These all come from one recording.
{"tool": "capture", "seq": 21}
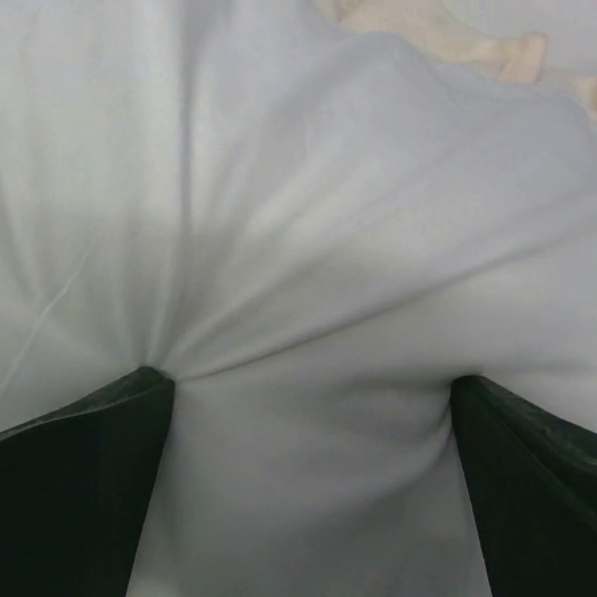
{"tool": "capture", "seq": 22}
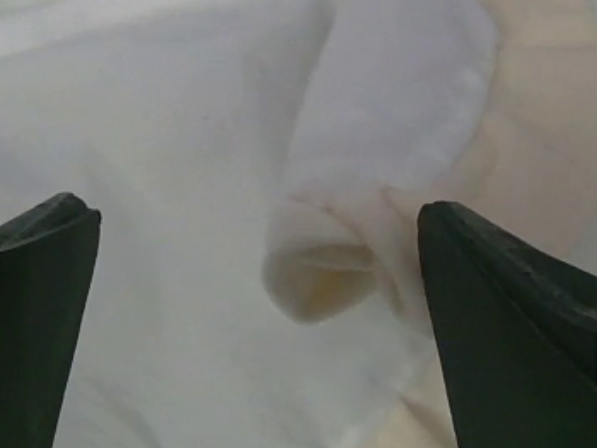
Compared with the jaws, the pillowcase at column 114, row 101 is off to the left.
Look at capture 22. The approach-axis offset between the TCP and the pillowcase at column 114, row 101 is 0.144 m.
